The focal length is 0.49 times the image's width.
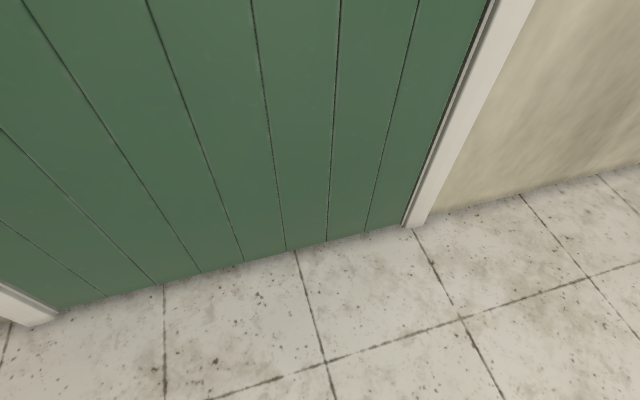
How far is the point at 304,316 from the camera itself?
68.8cm

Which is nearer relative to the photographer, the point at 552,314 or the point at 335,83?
the point at 335,83

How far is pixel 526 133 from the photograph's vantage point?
0.673 m

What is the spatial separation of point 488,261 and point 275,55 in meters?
0.675

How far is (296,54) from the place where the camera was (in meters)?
0.390

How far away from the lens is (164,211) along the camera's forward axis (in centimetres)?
53.7

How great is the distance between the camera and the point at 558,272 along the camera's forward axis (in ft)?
2.486

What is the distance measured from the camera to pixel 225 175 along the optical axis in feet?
1.683

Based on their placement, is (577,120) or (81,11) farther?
(577,120)

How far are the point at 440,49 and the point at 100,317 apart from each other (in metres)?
0.805

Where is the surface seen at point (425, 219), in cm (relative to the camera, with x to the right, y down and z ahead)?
(26.2, 4.8, 80.8)

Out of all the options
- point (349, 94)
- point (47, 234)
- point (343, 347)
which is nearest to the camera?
point (349, 94)

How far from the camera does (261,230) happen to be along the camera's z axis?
2.179 ft

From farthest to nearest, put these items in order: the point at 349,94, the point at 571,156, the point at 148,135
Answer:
the point at 571,156 > the point at 349,94 > the point at 148,135

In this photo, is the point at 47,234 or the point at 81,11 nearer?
the point at 81,11

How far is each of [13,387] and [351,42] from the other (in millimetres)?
837

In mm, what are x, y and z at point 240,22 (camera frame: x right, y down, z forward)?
(-84, -187, 344)

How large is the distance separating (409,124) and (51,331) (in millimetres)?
809

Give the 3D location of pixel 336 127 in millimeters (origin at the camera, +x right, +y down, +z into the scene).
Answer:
(25, -112, 501)

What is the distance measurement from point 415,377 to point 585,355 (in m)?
0.351

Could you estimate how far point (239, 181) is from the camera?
1.748 ft

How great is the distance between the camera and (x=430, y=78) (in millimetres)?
478

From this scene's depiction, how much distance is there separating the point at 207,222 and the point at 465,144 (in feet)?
1.694
